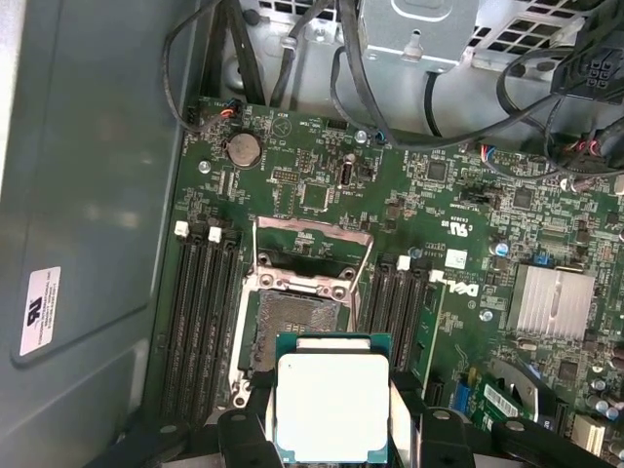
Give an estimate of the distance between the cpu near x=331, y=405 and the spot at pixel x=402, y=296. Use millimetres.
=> 119
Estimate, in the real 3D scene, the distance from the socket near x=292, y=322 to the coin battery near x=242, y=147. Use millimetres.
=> 115
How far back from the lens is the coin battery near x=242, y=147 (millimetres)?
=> 241
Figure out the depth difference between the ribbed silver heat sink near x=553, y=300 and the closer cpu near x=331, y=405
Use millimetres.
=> 101
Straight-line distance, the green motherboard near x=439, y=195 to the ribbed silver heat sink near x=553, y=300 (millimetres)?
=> 98
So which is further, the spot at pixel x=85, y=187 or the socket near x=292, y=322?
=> socket near x=292, y=322
